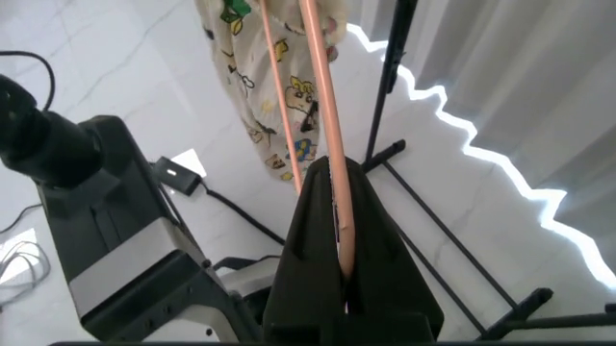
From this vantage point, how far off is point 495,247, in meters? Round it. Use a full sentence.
Point 495,247 appears at a camera distance of 1.11 m.
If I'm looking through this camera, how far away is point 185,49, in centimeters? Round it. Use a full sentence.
From the lens, point 185,49 is about 161 cm away.
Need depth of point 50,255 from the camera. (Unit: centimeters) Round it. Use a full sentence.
Measured from the camera, point 50,255 is 120 cm away.
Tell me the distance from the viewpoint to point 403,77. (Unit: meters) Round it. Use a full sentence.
Relative to the camera, point 403,77 sits at a depth of 1.47 m.
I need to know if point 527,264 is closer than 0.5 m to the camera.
nope
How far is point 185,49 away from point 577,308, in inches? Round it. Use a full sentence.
The direct distance between point 185,49 and point 577,308 works out to 77 in.
